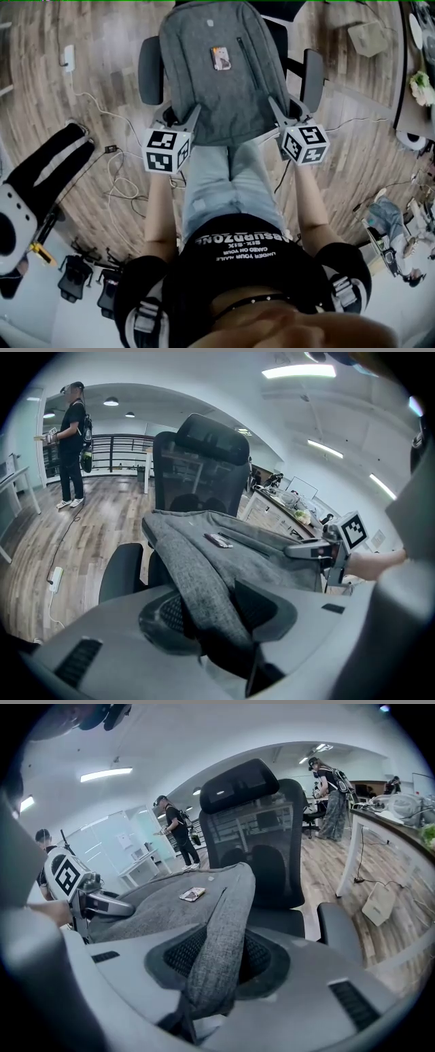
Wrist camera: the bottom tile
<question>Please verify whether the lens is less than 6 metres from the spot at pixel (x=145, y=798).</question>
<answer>yes</answer>
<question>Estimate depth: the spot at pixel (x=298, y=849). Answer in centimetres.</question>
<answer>32.7 centimetres</answer>
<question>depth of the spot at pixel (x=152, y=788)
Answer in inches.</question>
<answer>104.2 inches</answer>
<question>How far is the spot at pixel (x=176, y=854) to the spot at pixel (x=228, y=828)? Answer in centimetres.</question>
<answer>426.6 centimetres</answer>
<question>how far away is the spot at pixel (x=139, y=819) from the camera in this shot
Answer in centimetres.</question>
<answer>287.2 centimetres</answer>
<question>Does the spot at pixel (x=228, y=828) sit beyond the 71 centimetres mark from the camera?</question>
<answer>no</answer>
